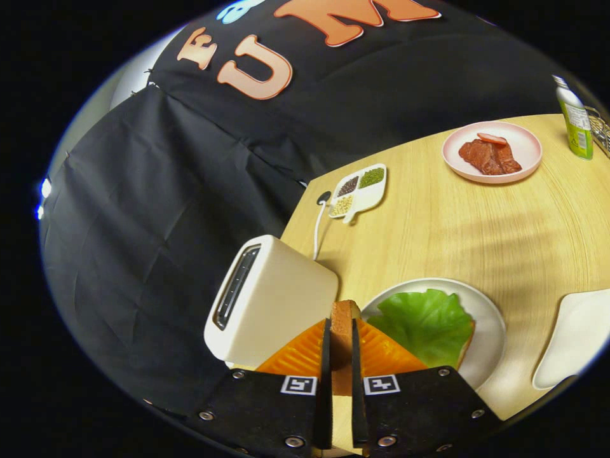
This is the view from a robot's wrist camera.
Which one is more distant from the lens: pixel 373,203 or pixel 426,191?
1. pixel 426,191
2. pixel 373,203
2. pixel 373,203
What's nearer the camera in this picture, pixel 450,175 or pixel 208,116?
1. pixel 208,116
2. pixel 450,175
2. pixel 450,175
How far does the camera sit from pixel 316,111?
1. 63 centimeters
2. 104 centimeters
1. 63 centimeters
